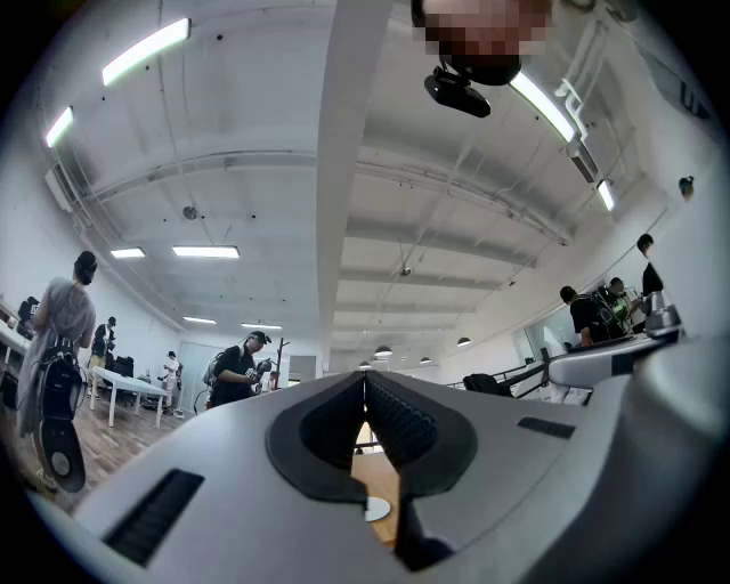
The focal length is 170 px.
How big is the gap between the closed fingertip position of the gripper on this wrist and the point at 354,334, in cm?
660.8

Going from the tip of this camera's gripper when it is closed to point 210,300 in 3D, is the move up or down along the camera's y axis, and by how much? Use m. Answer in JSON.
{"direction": "down", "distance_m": 0.331}

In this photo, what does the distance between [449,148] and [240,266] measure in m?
4.70

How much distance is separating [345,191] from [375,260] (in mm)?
3036

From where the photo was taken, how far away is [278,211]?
8.549 feet

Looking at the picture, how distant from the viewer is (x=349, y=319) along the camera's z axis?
6.08m

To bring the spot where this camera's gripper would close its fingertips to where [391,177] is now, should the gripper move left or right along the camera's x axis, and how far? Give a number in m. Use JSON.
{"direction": "right", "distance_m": 0.346}

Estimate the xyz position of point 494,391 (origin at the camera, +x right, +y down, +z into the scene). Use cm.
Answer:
(109.8, 86.8, 112.8)

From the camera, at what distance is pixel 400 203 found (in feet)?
8.63

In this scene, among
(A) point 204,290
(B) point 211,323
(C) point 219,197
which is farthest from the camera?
(B) point 211,323

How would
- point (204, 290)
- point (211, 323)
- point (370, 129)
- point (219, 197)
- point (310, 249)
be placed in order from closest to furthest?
point (370, 129)
point (219, 197)
point (310, 249)
point (204, 290)
point (211, 323)

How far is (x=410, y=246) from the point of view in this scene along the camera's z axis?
3.37m

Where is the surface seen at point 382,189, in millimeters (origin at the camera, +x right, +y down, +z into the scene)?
(278, -1515, 2409)

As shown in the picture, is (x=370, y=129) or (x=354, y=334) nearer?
(x=370, y=129)

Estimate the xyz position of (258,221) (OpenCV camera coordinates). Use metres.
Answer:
(-1.902, -1.214, 2.707)

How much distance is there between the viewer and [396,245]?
11.689 feet

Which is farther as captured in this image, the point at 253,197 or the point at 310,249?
the point at 310,249

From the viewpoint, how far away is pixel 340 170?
2.691 feet

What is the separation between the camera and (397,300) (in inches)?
215.75

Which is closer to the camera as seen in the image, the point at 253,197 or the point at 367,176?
the point at 367,176

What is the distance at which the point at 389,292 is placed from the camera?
197.88 inches

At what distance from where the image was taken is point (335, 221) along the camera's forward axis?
110.5 centimetres

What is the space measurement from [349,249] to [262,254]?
1.91 metres

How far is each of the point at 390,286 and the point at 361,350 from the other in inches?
140.02

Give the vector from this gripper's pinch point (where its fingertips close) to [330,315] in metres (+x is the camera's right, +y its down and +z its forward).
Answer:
(-0.485, 0.312, 2.260)

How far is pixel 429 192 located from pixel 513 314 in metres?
5.43

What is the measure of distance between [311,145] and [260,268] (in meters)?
3.11
